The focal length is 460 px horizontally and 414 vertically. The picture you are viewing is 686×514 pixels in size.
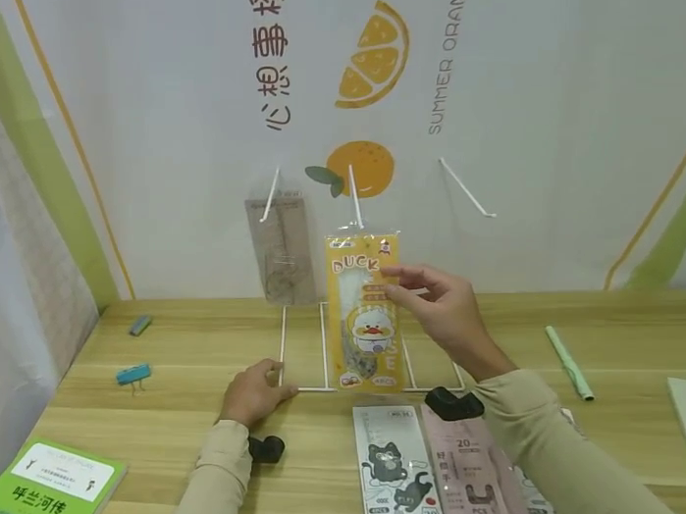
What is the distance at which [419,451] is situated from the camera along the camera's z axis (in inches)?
22.96

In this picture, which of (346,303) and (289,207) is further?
(289,207)

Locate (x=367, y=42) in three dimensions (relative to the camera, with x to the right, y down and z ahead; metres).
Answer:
(0.028, -0.286, 0.569)

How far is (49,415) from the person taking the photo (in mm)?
598

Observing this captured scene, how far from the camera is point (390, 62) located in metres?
0.59

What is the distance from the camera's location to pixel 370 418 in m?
0.63

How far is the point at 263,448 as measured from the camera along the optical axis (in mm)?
539

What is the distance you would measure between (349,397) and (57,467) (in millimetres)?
395

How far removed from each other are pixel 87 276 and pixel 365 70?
0.57 metres

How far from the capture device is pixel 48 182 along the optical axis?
57.1cm

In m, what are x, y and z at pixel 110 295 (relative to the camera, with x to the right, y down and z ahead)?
(-0.432, 0.082, 0.795)

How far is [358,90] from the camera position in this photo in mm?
605

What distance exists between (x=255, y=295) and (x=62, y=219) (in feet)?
1.25

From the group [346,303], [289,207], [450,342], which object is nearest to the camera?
[450,342]

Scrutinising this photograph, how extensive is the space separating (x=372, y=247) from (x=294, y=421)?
0.29 meters

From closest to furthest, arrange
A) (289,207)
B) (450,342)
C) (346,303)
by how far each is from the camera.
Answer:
(450,342) < (346,303) < (289,207)

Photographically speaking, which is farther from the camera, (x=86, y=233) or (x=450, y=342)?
(x=86, y=233)

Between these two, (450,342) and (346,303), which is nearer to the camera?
(450,342)

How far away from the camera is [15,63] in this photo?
1.548ft

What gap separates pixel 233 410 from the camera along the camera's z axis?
0.53 m

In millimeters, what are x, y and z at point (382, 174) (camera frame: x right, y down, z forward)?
(55, -133, 694)

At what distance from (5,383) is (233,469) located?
36.9 cm

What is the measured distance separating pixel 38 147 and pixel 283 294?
1.384ft
